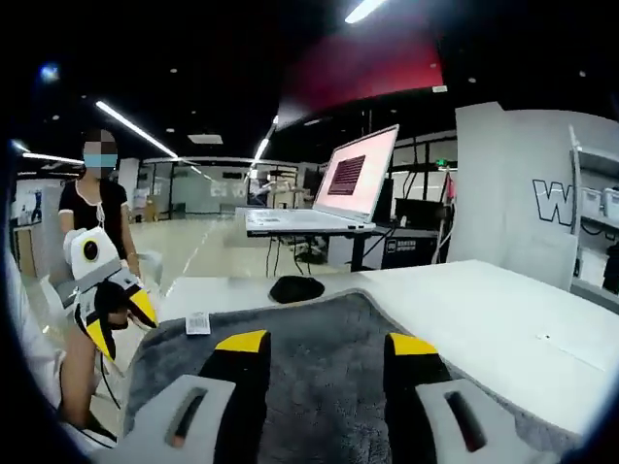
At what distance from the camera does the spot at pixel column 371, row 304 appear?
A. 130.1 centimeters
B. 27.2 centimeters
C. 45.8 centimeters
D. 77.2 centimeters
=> B. 27.2 centimeters
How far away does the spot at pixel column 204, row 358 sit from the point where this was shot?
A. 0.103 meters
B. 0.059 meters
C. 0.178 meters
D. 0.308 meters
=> C. 0.178 meters
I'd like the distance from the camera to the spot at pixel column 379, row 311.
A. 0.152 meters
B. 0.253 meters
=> B. 0.253 meters
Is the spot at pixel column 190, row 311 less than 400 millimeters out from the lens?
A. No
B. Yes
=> B. Yes
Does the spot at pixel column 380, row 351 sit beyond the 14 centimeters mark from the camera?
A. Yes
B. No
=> A. Yes
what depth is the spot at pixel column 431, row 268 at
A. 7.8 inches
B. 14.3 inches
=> B. 14.3 inches
